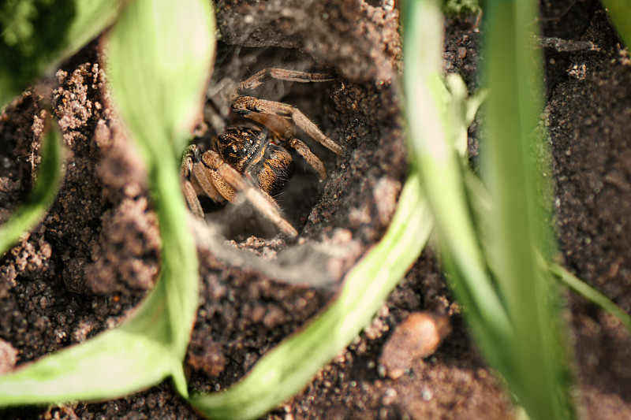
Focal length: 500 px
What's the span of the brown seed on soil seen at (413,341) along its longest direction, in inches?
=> 0.7 in
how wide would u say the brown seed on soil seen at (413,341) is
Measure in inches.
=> 0.4 in
